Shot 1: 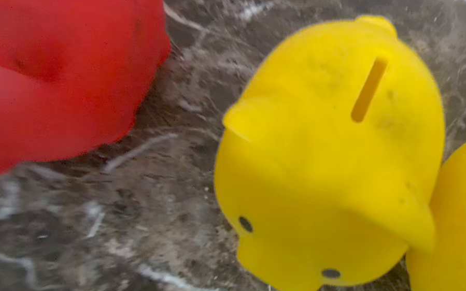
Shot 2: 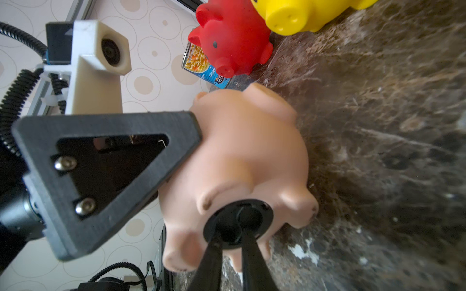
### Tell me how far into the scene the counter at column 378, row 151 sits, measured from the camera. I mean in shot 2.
Approximately 9.1 cm.

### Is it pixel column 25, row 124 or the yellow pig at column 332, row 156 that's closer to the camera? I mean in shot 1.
It's the yellow pig at column 332, row 156.

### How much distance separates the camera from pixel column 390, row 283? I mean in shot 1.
Looks like 19.6 cm.

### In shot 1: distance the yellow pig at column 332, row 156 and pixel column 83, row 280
The distance is about 15.7 cm.

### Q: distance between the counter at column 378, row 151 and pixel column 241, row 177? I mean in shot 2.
Somewhere around 8.0 cm.

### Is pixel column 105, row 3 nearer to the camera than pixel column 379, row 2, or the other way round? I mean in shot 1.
pixel column 105, row 3

